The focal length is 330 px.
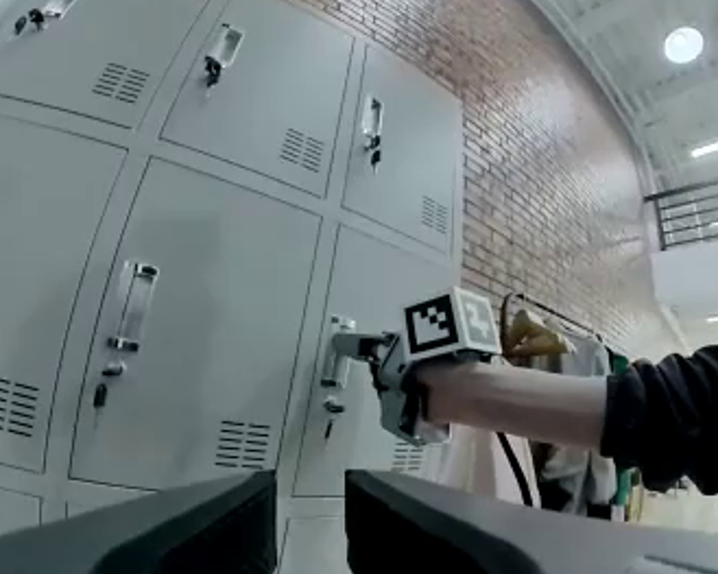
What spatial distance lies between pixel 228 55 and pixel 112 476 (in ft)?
2.101

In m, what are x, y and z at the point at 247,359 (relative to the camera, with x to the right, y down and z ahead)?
(-0.145, 0.094, 0.406)

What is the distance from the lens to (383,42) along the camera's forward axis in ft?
4.503

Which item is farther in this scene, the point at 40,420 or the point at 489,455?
the point at 489,455

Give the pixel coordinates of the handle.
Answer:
[332, 352]

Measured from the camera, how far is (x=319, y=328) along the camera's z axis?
47.3cm

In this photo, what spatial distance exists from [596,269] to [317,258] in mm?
2644

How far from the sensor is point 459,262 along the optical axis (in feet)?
2.213

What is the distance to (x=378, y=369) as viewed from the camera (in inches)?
13.87

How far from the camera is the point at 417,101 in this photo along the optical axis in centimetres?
70.1

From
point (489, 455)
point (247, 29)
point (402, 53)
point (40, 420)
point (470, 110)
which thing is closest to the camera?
point (40, 420)

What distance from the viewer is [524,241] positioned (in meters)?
1.705

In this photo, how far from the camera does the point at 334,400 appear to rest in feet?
1.530

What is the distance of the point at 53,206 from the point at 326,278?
1.255ft

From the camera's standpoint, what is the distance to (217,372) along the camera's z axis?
38.1 cm

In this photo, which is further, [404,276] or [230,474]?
[404,276]

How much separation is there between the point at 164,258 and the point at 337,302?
25.2 cm

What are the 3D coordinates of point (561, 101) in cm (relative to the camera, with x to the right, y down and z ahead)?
(189.1, -171.6, 267.4)
